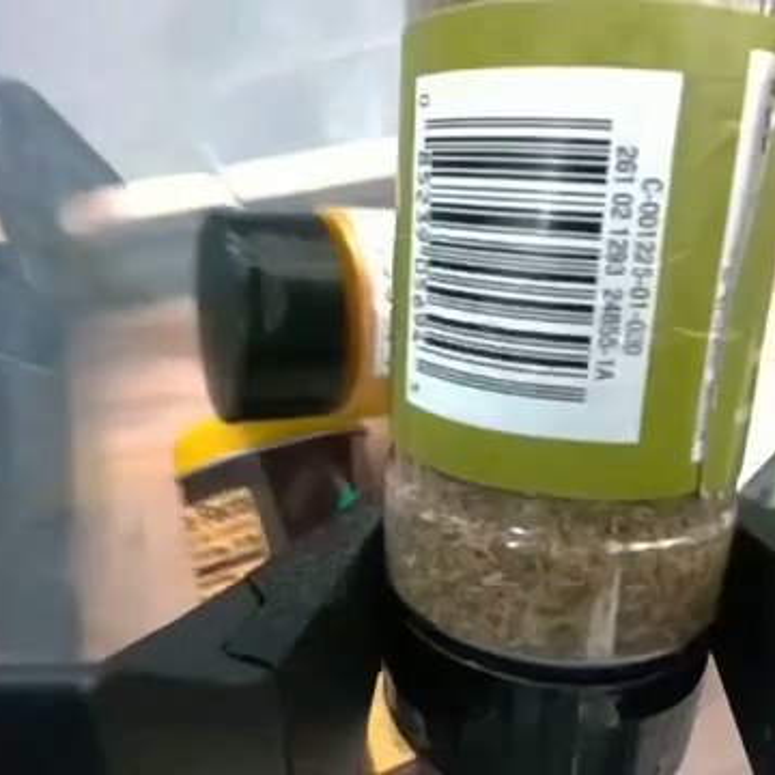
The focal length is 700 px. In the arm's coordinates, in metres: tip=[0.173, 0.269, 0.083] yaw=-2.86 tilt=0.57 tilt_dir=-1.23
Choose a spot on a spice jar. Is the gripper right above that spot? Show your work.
Spice jar: at (586, 280)
Spot straight below the gripper: (537, 515)
Offset right in the picture ~ 0.004 m
Offset up in the picture ~ 0.020 m
Picture right, in the arm's axes = (cos(yaw), sin(yaw)) = (cos(-2.86), sin(-2.86)) = (-0.961, -0.278)
Picture up, in the arm's axes = (-sin(yaw), cos(yaw)) = (0.278, -0.961)
Move = offset right * picture right + offset up * picture up = 0.004 * (-0.961, -0.278) + 0.020 * (0.278, -0.961) = (0.002, -0.020) m
Goal = tip + move = (0.173, 0.269) + (0.002, -0.020) = (0.175, 0.249) m
Length of the move = sqrt(0.002**2 + (-0.020)**2) = 0.02010 m
Lined up (within 0.02 m)? 0.02010 >= 0.02, so no
